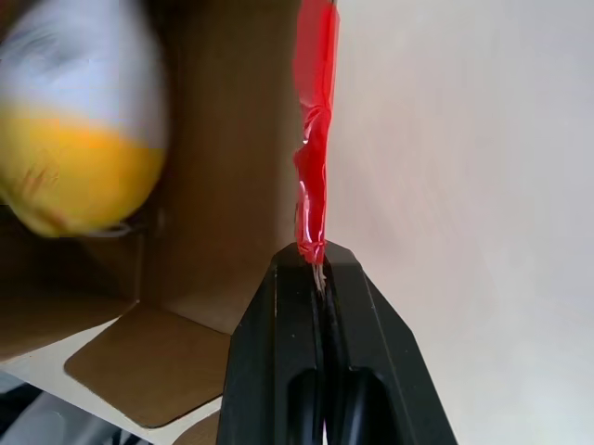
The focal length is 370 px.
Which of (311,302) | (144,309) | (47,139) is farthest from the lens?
(144,309)

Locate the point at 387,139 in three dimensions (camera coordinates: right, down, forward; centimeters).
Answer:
(3.8, -3.2, 14.4)

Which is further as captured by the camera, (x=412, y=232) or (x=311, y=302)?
(x=412, y=232)

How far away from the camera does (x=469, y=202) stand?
13.6cm

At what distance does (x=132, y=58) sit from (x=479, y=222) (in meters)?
0.142

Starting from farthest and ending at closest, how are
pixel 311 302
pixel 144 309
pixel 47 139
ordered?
pixel 144 309
pixel 47 139
pixel 311 302

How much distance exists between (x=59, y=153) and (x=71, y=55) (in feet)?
0.113

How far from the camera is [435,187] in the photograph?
140 millimetres

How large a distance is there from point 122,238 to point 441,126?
14.7cm

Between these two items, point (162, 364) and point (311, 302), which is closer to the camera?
point (311, 302)

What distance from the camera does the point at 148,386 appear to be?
119mm

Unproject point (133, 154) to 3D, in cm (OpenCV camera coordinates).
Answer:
(-5.8, -2.5, 13.6)

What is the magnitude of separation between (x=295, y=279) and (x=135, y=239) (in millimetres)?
125

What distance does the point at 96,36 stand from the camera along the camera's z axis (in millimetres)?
129

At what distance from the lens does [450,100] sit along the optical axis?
0.450ft

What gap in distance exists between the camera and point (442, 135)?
139mm

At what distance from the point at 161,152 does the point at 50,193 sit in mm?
42

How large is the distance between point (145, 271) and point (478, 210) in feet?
0.481

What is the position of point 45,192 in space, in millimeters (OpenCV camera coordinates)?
(-88, -10, 131)

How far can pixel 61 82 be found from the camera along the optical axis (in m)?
0.126

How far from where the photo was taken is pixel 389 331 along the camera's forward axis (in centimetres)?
6.4

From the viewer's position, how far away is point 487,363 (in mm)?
134
